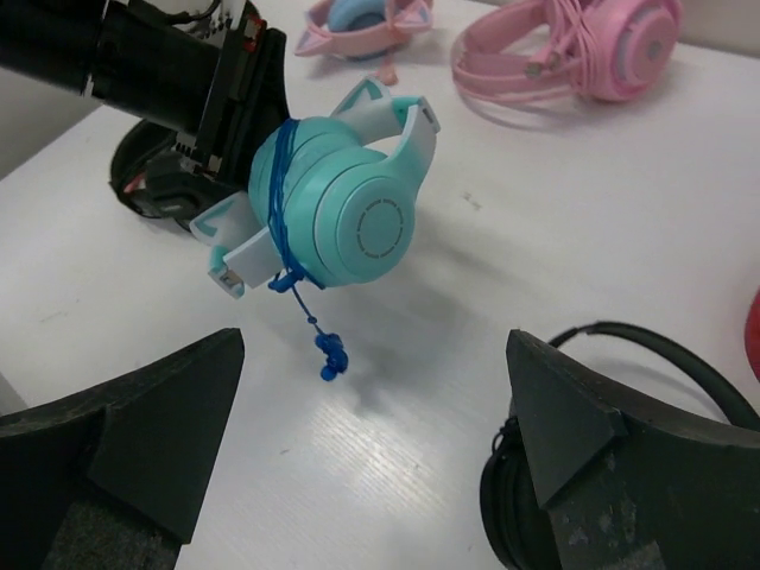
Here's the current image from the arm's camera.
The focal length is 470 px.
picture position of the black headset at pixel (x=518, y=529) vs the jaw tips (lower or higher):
lower
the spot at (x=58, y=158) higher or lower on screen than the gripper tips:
higher
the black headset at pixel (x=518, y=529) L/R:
right
